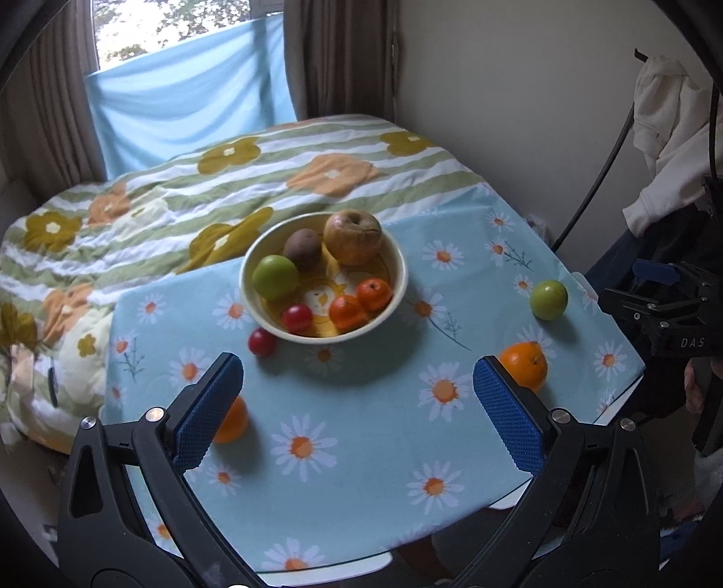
Would placing the brown apple at pixel [353, 238] require more free space than placing the red fruit at pixel [297, 317]?
=> Yes
If a laser dot intended for the green fruit at pixel [548, 300] fell on the kiwi at pixel [303, 249], would the dot be off to the right or left of where it should be?
=> Left
If the camera image is displayed rotated a half-turn, which side, right or left, would the kiwi at pixel [303, 249] be on relative to the green fruit at pixel [548, 300]?
=> Right
If each were laid down on its own shelf, which would need the shorter shelf, the red fruit at pixel [297, 317] or the brown apple at pixel [353, 238]?
=> The red fruit
